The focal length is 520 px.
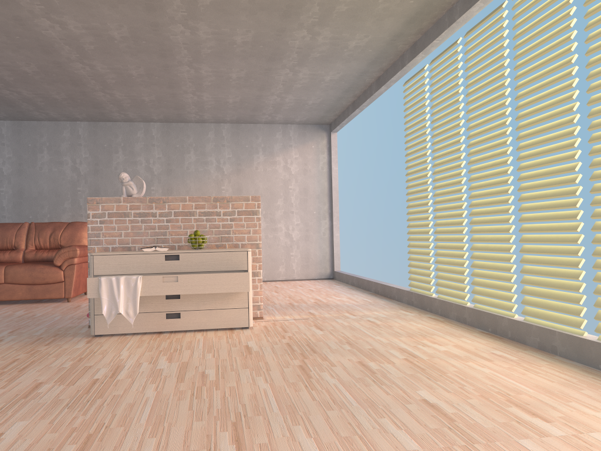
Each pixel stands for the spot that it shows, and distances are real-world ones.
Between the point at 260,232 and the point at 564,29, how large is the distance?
2657 mm

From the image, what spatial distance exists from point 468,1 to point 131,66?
10.9ft

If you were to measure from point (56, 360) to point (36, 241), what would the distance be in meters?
4.04

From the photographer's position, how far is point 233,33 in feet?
14.8

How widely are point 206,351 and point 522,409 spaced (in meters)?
1.87

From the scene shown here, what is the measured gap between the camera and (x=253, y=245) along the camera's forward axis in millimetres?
4444

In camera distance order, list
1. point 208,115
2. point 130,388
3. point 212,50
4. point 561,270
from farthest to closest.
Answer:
point 208,115 → point 212,50 → point 561,270 → point 130,388

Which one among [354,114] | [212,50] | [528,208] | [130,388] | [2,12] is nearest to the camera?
[130,388]

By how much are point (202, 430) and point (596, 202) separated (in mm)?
2166

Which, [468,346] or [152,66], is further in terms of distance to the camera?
[152,66]

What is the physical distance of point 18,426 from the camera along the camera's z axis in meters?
1.99

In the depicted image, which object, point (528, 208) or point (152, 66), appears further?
point (152, 66)

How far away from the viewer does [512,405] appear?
2098mm

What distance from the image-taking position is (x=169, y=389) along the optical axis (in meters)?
2.43

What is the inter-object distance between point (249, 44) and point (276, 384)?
3354 millimetres

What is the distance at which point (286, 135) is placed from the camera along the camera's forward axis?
8.22 meters

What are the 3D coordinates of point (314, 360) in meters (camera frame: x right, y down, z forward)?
(0.08, 0.76, 2.92)

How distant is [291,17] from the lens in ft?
13.8

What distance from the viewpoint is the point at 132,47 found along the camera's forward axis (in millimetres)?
4780

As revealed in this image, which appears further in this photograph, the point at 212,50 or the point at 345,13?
the point at 212,50

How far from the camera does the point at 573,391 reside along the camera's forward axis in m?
2.25

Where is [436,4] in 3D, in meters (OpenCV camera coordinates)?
(1.05, -1.71, 4.04)

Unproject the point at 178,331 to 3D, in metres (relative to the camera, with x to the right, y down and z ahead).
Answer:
(-0.93, 0.80, 3.95)
